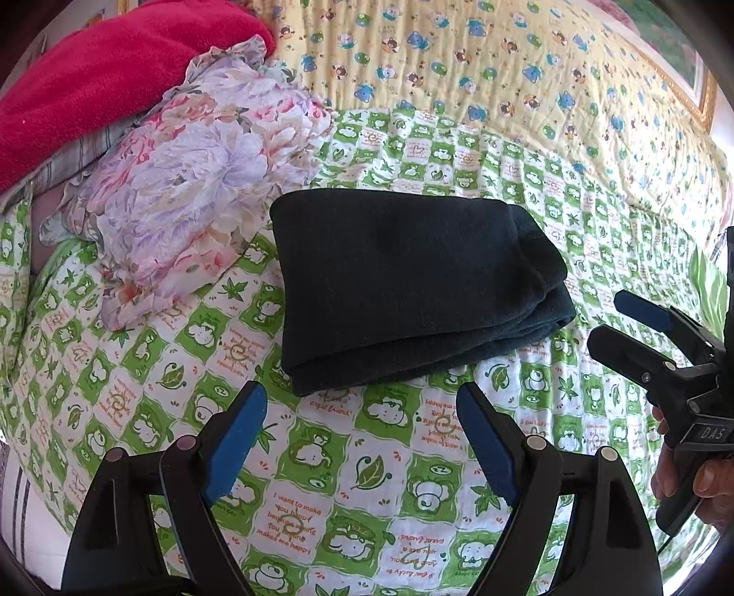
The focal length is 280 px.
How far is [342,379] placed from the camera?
0.522 ft

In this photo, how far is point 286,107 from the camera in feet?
1.077

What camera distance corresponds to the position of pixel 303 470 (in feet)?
0.512

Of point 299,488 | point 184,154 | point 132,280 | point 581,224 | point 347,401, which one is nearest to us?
point 299,488

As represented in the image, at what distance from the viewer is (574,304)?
0.264m

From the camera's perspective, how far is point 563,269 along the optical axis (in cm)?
19.3

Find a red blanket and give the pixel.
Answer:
(92, 77)

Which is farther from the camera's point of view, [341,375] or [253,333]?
[253,333]

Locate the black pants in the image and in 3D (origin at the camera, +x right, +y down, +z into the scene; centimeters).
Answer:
(413, 284), at (3.3, -1.5, 17.9)

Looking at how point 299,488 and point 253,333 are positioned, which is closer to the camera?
point 299,488

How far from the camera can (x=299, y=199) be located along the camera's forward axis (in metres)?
0.210

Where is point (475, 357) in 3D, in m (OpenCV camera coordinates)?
(0.090, 0.039, 0.208)

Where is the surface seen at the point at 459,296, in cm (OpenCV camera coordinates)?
(6.6, -0.8, 18.1)

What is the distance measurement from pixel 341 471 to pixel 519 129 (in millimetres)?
569

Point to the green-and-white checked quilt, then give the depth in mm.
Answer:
[320, 458], 163 mm

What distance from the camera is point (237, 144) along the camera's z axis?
0.941ft

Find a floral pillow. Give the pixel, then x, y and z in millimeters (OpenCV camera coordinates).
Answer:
(197,183), at (-176, -135, 247)

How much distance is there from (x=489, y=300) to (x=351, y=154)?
1.086ft

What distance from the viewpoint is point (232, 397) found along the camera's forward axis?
0.598 ft

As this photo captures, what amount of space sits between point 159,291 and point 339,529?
0.764 feet

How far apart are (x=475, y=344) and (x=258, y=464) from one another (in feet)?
0.548

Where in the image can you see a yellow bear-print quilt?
(504, 68)
